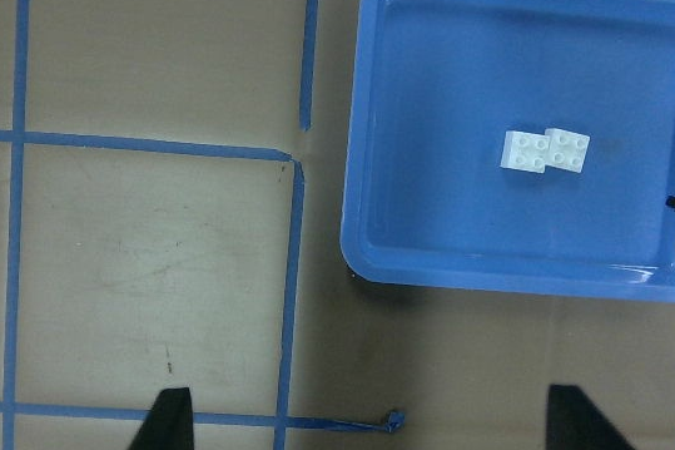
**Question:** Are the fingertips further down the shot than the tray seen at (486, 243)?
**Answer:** Yes.

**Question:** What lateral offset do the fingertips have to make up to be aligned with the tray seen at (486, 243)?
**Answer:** The lateral move that lines the hand up with the tray seen at (486, 243) is 12.7 centimeters right.

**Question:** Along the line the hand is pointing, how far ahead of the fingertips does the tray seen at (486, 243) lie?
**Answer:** Counting only the direction the gripper points, the tray seen at (486, 243) is ahead of the jaw tips by 35.9 centimeters.

